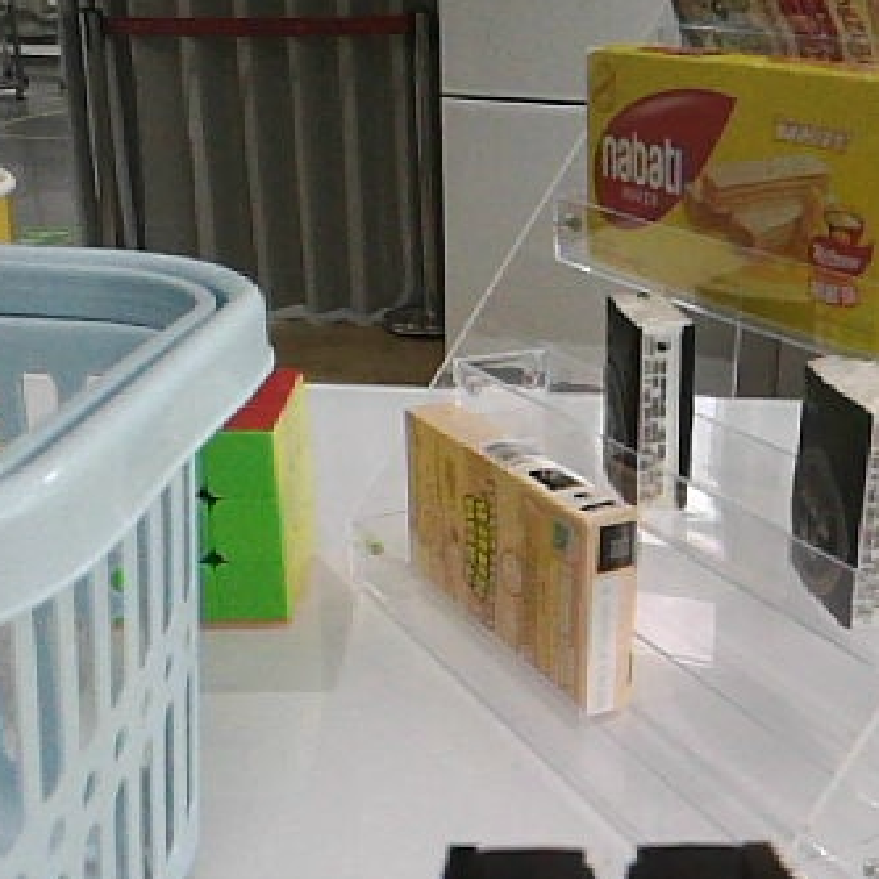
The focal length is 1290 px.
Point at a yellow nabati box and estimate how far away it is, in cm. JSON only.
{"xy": [790, 190], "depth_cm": 47.0}
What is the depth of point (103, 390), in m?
0.264
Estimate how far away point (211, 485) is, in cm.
54.0
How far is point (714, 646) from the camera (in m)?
0.564
